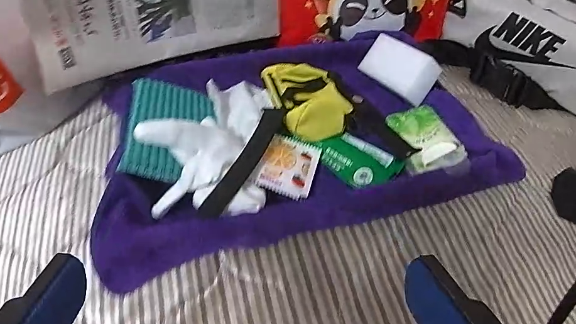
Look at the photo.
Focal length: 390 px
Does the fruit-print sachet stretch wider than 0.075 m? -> No.
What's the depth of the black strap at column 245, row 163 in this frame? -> Depth: 0.312 m.
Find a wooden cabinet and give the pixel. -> I can't answer that: there isn't a wooden cabinet in the photo.
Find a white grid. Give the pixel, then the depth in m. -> This photo doesn't show any white grid.
